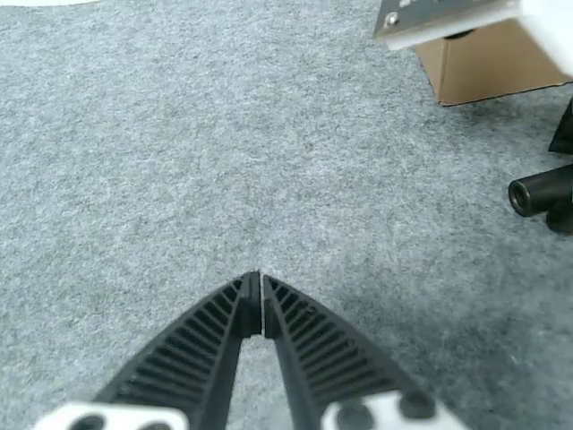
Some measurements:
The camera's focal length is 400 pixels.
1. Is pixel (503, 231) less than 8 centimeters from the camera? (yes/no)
no
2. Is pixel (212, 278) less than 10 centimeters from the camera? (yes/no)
no
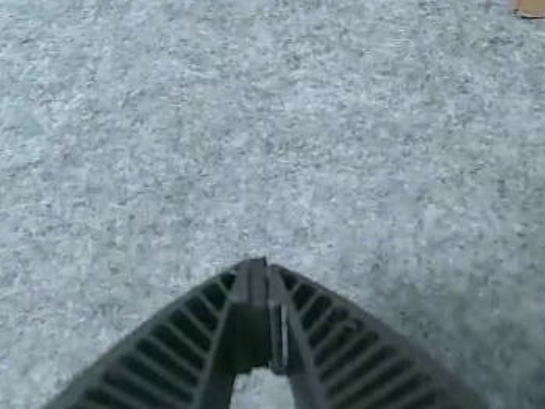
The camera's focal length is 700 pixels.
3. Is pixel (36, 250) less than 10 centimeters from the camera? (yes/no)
no
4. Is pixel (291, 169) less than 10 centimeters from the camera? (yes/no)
no
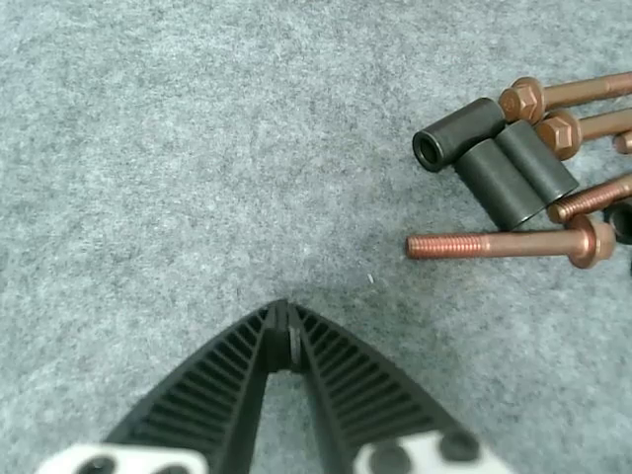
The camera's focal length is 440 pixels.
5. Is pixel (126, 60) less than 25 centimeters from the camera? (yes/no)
yes
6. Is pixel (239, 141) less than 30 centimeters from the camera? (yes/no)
yes
